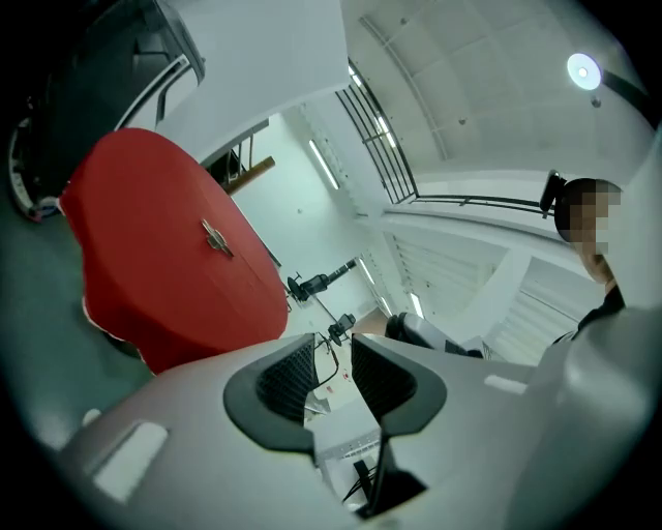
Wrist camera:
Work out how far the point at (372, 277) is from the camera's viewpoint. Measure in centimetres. approximately 563.7 cm
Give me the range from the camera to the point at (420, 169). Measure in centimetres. approximately 436.3 cm
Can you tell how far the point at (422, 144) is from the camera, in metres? approximately 3.919 m
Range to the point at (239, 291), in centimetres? approximately 46.1 cm
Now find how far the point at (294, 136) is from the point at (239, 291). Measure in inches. approximately 157.7 in
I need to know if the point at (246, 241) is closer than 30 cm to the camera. no
